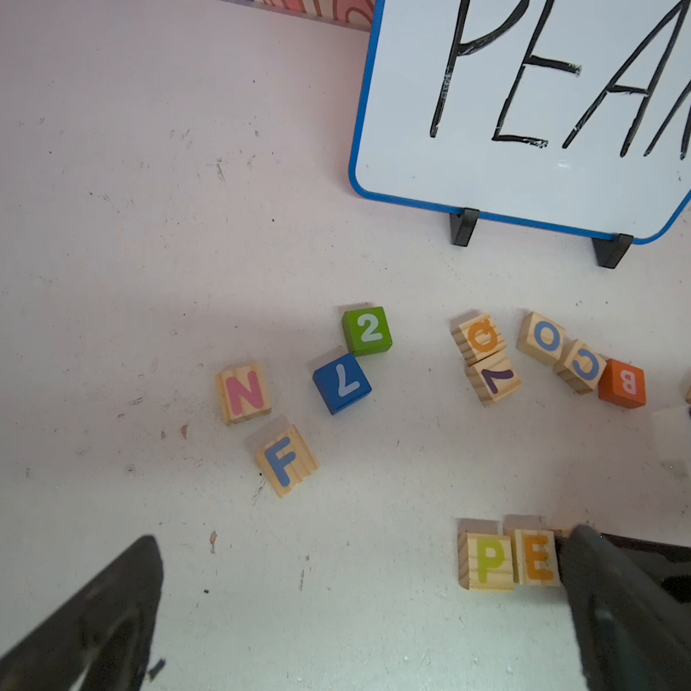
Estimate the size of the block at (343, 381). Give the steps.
True size ≈ 3.1 cm
Edges: (321, 394), (362, 372)
Size in pixels = √((362 - 321)² + (394 - 372)²) = 47 px
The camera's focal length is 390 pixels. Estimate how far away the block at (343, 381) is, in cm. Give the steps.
Distance from the camera = focal length × true size / size in pixels = 390 × 3.1 / 47 = 25.7 cm
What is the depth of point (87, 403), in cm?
23.5
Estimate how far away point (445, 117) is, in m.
0.283
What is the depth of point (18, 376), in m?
0.233
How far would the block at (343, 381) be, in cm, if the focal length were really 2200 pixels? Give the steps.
Distance from the camera = focal length × true size / size in pixels = 2200 × 3.1 / 47 = 145.1 cm
